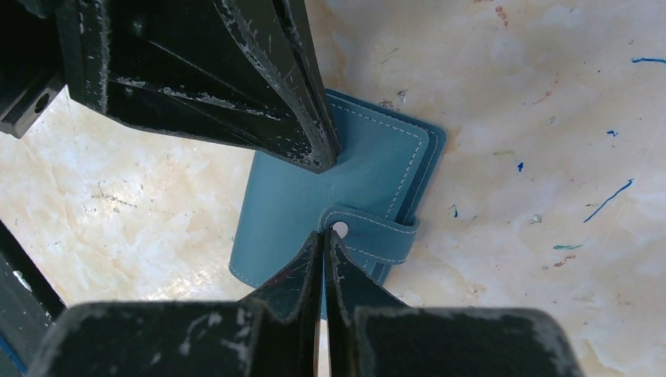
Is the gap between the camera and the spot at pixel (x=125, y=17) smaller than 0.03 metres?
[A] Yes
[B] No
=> [B] No
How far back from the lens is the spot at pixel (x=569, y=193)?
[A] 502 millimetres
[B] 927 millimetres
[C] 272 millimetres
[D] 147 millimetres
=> [D] 147 millimetres
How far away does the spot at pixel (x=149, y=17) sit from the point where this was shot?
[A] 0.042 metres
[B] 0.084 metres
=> [B] 0.084 metres
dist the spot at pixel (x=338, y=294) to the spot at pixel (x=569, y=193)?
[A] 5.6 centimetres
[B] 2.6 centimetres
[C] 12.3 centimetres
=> [C] 12.3 centimetres
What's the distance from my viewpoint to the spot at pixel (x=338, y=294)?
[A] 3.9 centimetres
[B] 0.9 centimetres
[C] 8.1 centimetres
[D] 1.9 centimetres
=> [C] 8.1 centimetres
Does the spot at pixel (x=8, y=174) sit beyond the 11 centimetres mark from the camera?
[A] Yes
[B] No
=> [A] Yes
